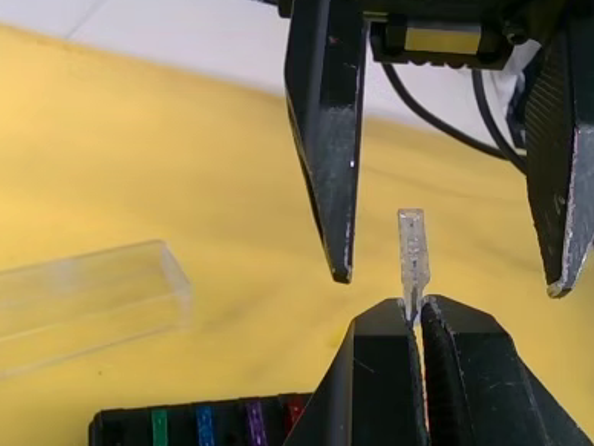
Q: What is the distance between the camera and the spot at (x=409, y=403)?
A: ~6.4 cm.
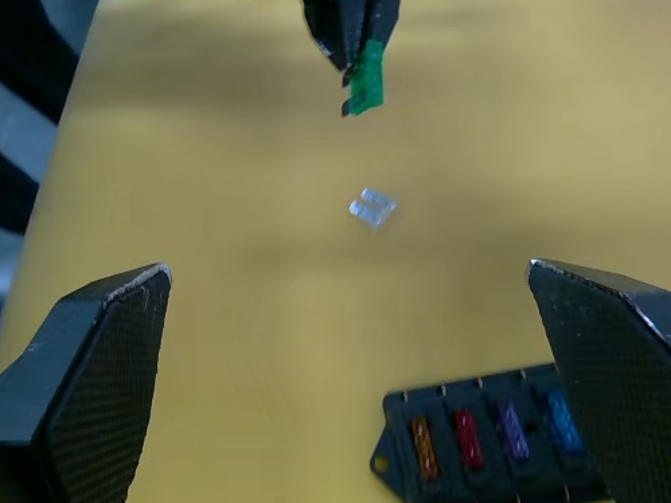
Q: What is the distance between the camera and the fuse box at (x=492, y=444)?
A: ~18.2 cm.
